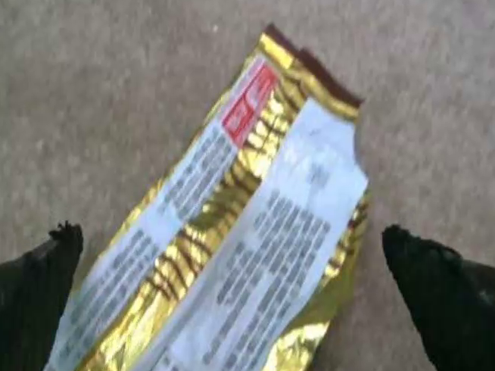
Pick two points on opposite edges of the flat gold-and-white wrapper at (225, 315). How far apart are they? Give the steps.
Physical span ≈ 7.9 cm
Opposite edges: (100, 254), (312, 358)
Apparent span = √((312 − 100)² + (358 − 254)²) = 236 px
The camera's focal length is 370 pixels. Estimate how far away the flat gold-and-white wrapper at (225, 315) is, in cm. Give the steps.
Depth = focal length × physical span / apparent span = 370 × 7.9 / 236 = 12.4 cm
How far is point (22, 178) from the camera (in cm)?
14.6
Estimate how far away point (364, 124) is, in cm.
17.7
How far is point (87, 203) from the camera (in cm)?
14.5
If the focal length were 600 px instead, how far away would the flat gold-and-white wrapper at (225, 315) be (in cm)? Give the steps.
Depth = focal length × physical span / apparent span = 600 × 7.9 / 236 = 20.1 cm
